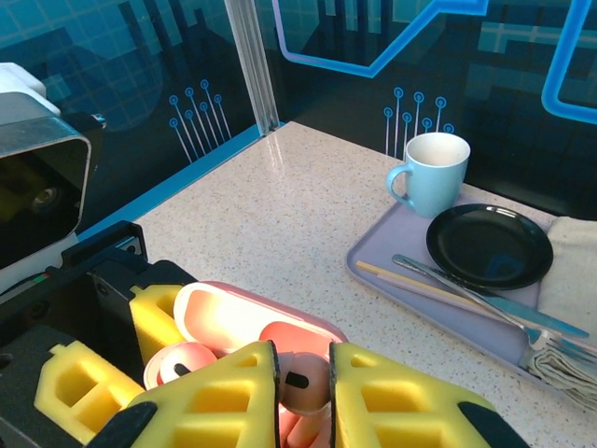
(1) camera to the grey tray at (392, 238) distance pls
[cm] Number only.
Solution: 52.9
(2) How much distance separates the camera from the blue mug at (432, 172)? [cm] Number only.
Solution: 47.3
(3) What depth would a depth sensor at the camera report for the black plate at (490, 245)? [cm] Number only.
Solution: 48.1
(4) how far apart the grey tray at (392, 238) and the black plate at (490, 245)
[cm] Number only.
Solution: 12.8
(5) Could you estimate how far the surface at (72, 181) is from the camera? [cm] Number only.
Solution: 10.7
